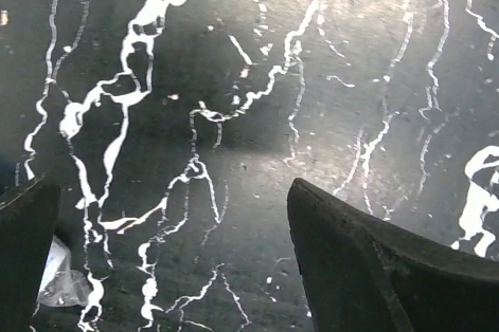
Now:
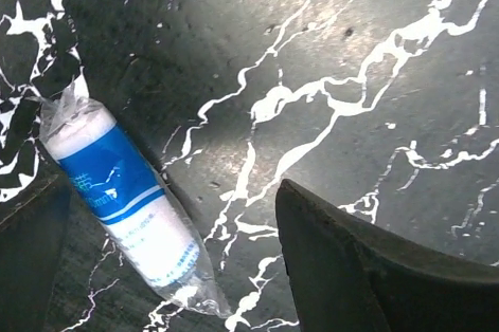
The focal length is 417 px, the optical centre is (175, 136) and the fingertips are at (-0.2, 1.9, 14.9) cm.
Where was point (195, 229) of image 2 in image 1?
[60, 241]
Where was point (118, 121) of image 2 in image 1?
out of view
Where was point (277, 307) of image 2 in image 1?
[176, 286]
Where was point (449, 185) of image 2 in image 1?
[256, 125]
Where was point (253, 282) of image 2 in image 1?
[143, 270]
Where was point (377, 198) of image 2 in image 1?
[201, 161]
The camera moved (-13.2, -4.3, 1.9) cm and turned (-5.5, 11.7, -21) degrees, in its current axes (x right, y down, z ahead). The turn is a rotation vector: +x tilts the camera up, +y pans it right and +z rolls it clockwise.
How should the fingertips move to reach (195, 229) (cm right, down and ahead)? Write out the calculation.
Match in image 1: (60, 241)
Lens distortion: small
Without the rotation = (60, 241) rotated by (5.5, -11.7, 21) degrees = (-60, 140)
Disparity in x = -60 - 195 = -255 px
Pixels from centre = -60 - 175 = -235 px
Depth = (focal length * move right - pixels from centre * move ahead) / disparity = (417 * (-13.2) - (-235) * 1.9) / (-255) = (-5504.4 - (-446.5)) / (-255) = -5057.9 / (-255) = 19.8 cm
Right of the camera = (x - centre x) * depth / focal length = (195 - 175) * 19.8 / 417 = 0.9 cm
Down from the camera = (y - centre y) * depth / focal length = (229 - 136) * 19.8 / 417 = 4.4 cm
From the fingertips = (right, down, depth) - fingertips = (0.9, 4.4, 19.8) - (-0.2, 1.9, 14.9) = (1.1, 2.5, 4.9) cm
If I closed now, would that point be between the fingertips? no
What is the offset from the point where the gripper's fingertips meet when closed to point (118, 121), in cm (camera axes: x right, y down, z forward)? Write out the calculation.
Match in image 1: out of view, so can't triangulate
Depth by eye ~ 19.2 cm
Right of the camera = (x - centre x) * depth / focal length = (118 - 175) * 19.2 / 417 = -2.6 cm
Down from the camera = (y - centre y) * depth / focal length = (121 - 136) * 19.2 / 417 = -0.7 cm
From the fingertips = (right, down, depth) - fingertips = (-2.6, -0.7, 19.2) - (-0.2, 1.9, 14.9) = (-2.4, -2.6, 4.3) cm
If I closed now, would that point be between the fingertips? no
